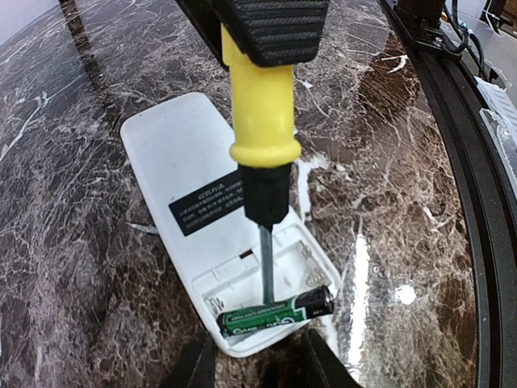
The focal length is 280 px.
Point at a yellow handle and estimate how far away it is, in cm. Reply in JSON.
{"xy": [262, 90], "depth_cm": 6.0}
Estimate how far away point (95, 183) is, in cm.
14.4
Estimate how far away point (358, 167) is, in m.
0.15
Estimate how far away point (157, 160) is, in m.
0.13
